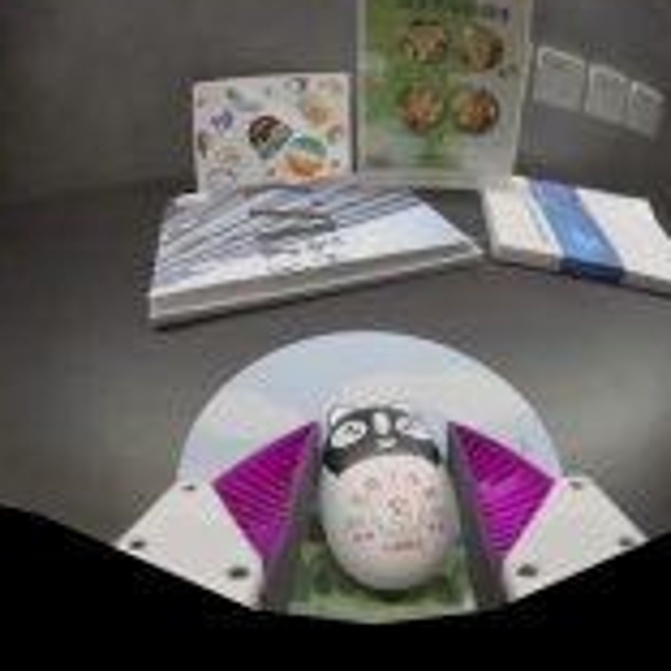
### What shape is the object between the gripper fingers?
Rounded, like an egg

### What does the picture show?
A gripper with purple ribbed fingers is around a white object with a black and white animal face, with books or papers and colourful printed cards on a dark grey surface behind it.

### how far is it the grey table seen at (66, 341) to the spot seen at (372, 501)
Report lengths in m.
0.281 meters.

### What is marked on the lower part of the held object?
It has red printed characters and a round emblem on a white surface.

